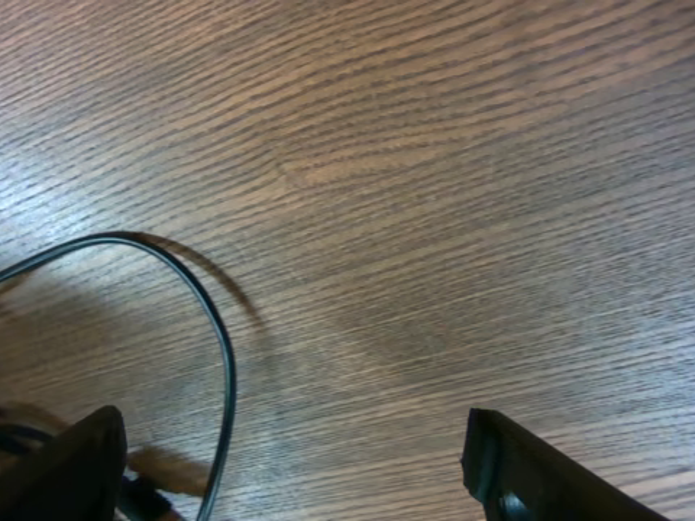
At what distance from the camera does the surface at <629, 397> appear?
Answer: 15.1 cm
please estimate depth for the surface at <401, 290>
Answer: 14.7 cm
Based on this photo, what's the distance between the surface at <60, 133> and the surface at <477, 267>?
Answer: 13.7 cm
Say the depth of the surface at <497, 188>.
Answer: 14.0 cm
